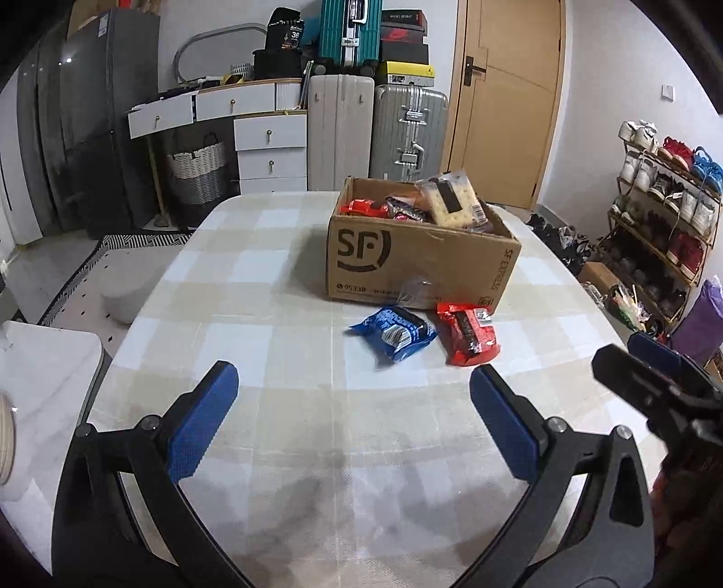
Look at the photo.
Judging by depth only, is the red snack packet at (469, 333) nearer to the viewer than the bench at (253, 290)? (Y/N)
Y
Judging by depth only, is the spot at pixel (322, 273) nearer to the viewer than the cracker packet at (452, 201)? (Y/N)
N
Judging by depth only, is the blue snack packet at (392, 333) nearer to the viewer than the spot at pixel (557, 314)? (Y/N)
Y
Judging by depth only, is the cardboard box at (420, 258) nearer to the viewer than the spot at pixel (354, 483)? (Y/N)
N
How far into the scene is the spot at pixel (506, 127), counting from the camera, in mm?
1595 millimetres
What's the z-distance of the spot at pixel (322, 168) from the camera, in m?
1.227 metres
